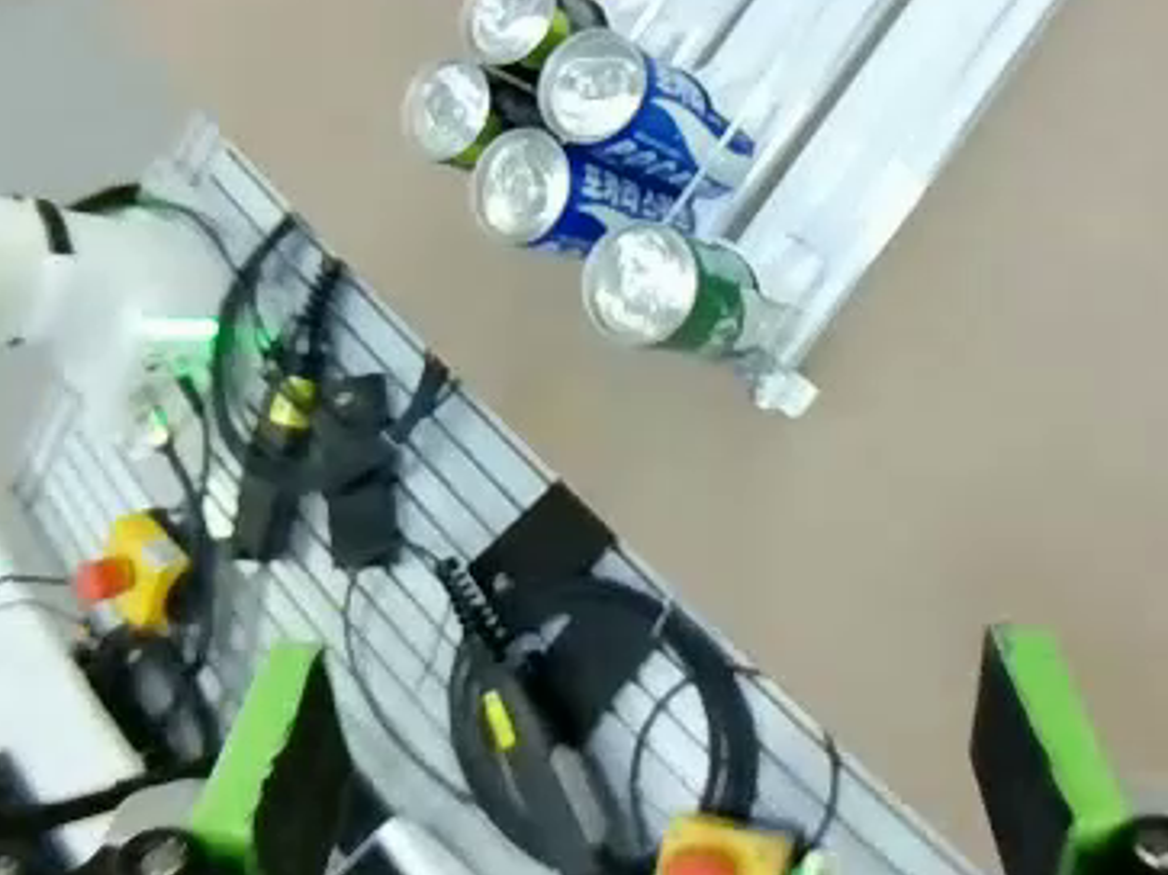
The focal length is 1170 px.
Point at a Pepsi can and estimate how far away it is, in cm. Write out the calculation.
Pixel: (542, 197)
Edges: (544, 248), (587, 158)
Span in pixels = sqrt((587 - 544)^2 + (248 - 158)^2) = 100 px
Real span ≈ 4.3 cm
Distance from the camera = focal length * real span / span in pixels = 1170 * 4.3 / 100 = 50.3 cm
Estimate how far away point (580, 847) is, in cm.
72.0
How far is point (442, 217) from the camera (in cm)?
70.1
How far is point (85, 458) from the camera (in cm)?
104.4
